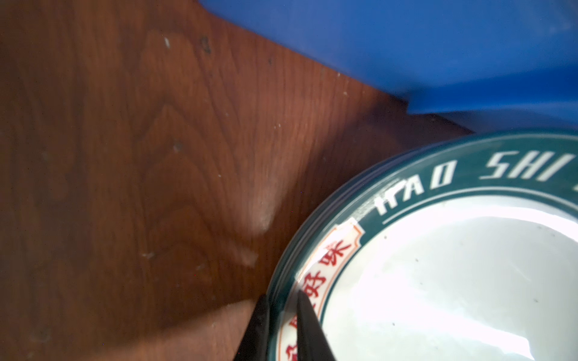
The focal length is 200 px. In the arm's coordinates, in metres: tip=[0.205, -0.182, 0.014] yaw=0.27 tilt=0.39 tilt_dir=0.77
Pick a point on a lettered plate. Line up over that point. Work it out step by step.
Lettered plate: at (432, 260)
Going straight down, the gripper lands at: (282, 305)
Gap right in the picture ≈ 0.072 m
Gap up in the picture ≈ 0.016 m
Picture right, in the arm's axes = (cos(yaw), sin(yaw)) = (cos(0.27), sin(0.27)) = (0.964, 0.267)
Picture up, in the arm's axes = (-sin(yaw), cos(yaw)) = (-0.267, 0.964)
Move = gap right × picture right + gap up × picture up = 0.072 × (0.964, 0.267) + 0.016 × (-0.267, 0.964) = (0.065, 0.035) m
Goal = tip + move = (0.205, -0.182) + (0.065, 0.035) = (0.270, -0.147) m
Length of the move = √(0.065² + 0.035²) = 0.074 m
Lined up already (within 0.02 m)? 0.074 ≥ 0.02, so no
